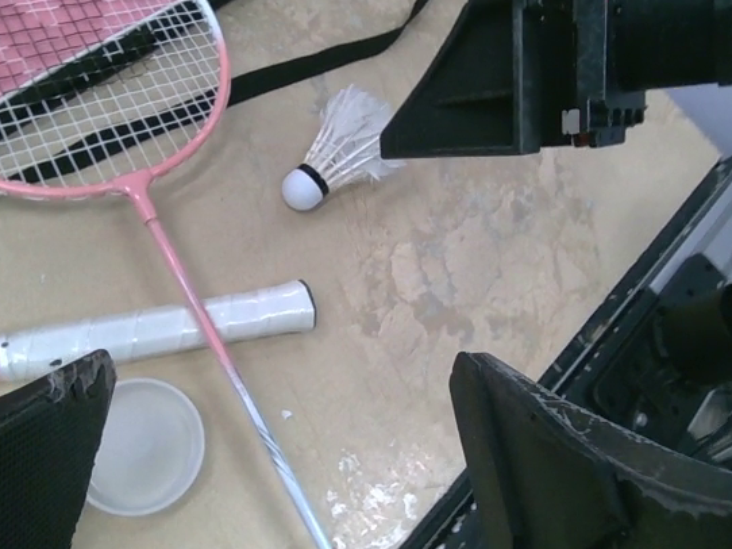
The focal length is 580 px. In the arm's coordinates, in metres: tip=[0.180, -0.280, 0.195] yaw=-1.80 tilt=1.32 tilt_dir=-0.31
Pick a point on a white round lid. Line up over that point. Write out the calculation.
White round lid: pixel (151, 448)
Spot straight below the gripper: (202, 464)
Gap right in the image ≈ -0.025 m
Gap up in the image ≈ 0.007 m
Image right, in the arm's axes = (cos(yaw), sin(yaw)) = (cos(-1.80), sin(-1.80)) = (-0.227, -0.974)
Image up, in the arm's axes = (-sin(yaw), cos(yaw)) = (0.974, -0.227)
Move = gap right × image right + gap up × image up = -0.025 × (-0.227, -0.974) + 0.007 × (0.974, -0.227) = (0.012, 0.023) m
Target = tip + move = (0.180, -0.280) + (0.012, 0.023) = (0.192, -0.257) m
Distance to move = √(0.012² + 0.023²) = 0.026 m
Already lined up (within 0.02 m)? 0.026 ≥ 0.02, so no
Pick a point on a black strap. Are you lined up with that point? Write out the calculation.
Black strap: pixel (272, 79)
Spot straight below the gripper: (202, 464)
Gap right in the image ≈ 0.022 m
Gap up in the image ≈ 0.260 m
Image right, in the arm's axes = (cos(yaw), sin(yaw)) = (cos(-1.80), sin(-1.80)) = (-0.227, -0.974)
Image up, in the arm's axes = (-sin(yaw), cos(yaw)) = (0.974, -0.227)
Move = gap right × image right + gap up × image up = 0.022 × (-0.227, -0.974) + 0.260 × (0.974, -0.227) = (0.248, -0.080) m
Target = tip + move = (0.180, -0.280) + (0.248, -0.080) = (0.428, -0.360) m
Distance to move = √(0.248² + (-0.080)²) = 0.261 m
Lined up (within 0.02 m)? 0.261 ≥ 0.02, so no
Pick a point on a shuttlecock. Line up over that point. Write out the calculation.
Shuttlecock: pixel (343, 161)
Spot straight below the gripper: (202, 464)
Gap right in the image ≈ 0.072 m
Gap up in the image ≈ 0.194 m
Image right, in the arm's axes = (cos(yaw), sin(yaw)) = (cos(-1.80), sin(-1.80)) = (-0.227, -0.974)
Image up, in the arm's axes = (-sin(yaw), cos(yaw)) = (0.974, -0.227)
Move = gap right × image right + gap up × image up = 0.072 × (-0.227, -0.974) + 0.194 × (0.974, -0.227) = (0.173, -0.114) m
Target = tip + move = (0.180, -0.280) + (0.173, -0.114) = (0.353, -0.394) m
Distance to move = √(0.173² + (-0.114)²) = 0.207 m
Already lined up (within 0.02 m)? 0.207 ≥ 0.02, so no
